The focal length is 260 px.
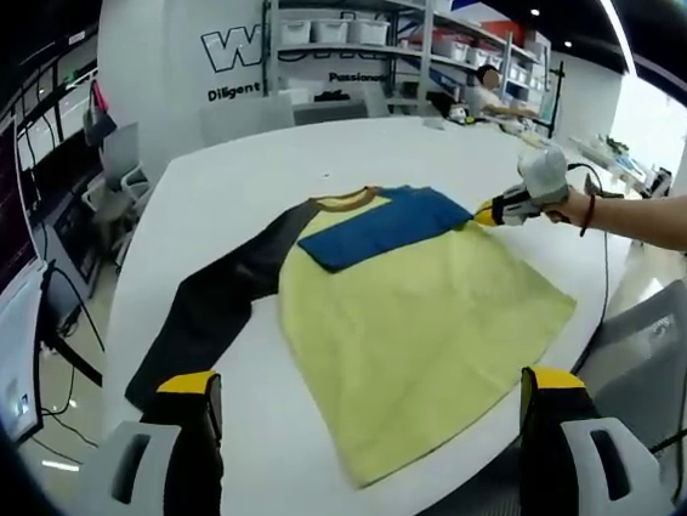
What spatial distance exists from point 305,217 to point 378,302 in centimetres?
21.2

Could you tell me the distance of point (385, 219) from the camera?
0.426 meters

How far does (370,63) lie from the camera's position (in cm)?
237.6

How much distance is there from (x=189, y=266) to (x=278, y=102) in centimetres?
104.3

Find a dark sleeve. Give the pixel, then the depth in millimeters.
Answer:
[216, 308], 292 millimeters

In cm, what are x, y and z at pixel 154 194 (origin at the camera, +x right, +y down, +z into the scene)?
(-55.8, -18.2, 58.9)

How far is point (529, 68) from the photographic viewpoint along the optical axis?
2.471m

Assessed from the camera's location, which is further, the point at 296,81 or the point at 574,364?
the point at 296,81

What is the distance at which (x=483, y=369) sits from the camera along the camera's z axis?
0.728ft

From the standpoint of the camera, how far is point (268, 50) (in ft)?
5.936

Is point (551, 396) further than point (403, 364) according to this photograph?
No

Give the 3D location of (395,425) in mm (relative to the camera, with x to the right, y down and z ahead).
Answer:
(43, 150, 192)

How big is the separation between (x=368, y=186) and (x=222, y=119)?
91.7 cm

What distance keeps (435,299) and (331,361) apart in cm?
14.5

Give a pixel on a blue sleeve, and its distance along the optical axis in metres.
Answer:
[380,228], 0.405 metres

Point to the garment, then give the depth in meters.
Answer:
(410, 319), 0.278 meters

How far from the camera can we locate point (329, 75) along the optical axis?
7.554ft

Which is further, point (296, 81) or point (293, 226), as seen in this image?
point (296, 81)

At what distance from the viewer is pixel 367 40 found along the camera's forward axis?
161.8 cm

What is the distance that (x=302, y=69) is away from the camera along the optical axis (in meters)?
2.150
